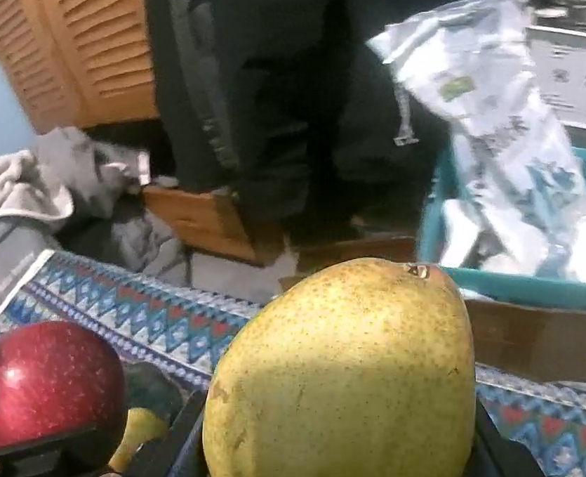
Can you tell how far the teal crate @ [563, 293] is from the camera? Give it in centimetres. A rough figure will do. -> About 42 centimetres
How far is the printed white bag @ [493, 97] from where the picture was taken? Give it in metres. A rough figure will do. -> About 0.50 metres
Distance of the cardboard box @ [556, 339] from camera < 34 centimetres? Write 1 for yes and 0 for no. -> 0
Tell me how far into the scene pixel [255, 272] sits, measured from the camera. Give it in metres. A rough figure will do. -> About 1.08 metres
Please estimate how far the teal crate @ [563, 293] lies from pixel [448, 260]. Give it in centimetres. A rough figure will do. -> About 16 centimetres
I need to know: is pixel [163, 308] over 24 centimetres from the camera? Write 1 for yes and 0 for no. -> 1
